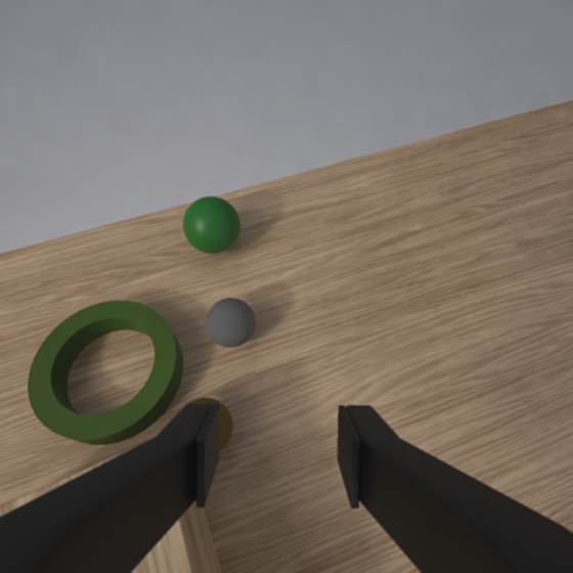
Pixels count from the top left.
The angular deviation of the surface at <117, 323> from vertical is 0°.
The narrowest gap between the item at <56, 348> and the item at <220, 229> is 0.068 m.
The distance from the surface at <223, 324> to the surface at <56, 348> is 0.130 m.
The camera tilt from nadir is 31°.
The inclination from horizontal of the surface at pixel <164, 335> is 0°.
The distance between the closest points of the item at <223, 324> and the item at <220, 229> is 0.053 m.
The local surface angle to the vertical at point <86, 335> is 0°.
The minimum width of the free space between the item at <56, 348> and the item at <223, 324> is 0.026 m.
